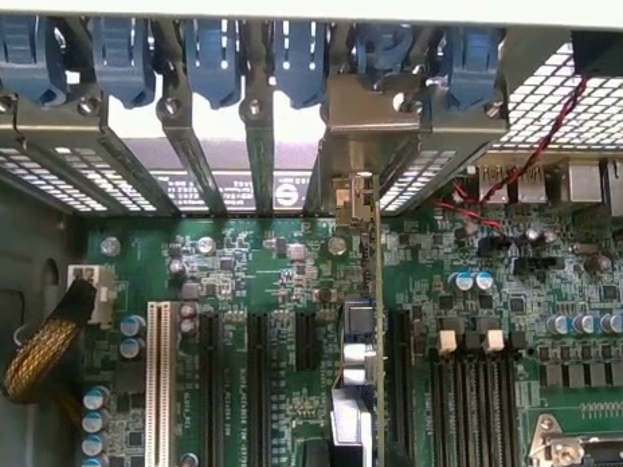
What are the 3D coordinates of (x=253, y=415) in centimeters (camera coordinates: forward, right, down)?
(22.5, -2.5, 7.9)

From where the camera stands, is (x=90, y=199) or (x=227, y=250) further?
(x=227, y=250)

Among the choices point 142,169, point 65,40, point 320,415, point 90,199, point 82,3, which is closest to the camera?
point 82,3

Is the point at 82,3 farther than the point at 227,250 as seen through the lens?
No

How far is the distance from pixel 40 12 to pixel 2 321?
0.122m

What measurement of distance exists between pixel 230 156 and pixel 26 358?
0.285 feet

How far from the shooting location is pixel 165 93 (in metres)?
0.130

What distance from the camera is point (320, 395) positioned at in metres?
0.229

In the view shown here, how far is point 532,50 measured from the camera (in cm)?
13.1

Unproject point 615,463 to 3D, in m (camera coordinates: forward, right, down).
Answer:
(0.231, 0.137, 0.104)

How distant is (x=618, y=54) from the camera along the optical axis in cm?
11.1

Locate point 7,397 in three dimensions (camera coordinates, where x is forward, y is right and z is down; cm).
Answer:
(16.4, -9.6, 5.2)

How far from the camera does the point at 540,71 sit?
0.480ft

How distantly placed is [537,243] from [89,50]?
0.203m

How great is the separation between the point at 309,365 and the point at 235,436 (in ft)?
0.143

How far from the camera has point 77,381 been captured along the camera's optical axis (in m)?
0.220

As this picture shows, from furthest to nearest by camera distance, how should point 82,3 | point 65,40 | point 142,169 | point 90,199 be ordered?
1. point 90,199
2. point 142,169
3. point 65,40
4. point 82,3

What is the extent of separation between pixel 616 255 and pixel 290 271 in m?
0.156

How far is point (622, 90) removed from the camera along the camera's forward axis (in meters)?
0.160

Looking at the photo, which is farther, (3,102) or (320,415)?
(320,415)

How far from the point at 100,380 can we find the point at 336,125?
158 mm

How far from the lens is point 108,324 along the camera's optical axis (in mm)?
224

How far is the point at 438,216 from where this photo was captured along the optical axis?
0.809ft
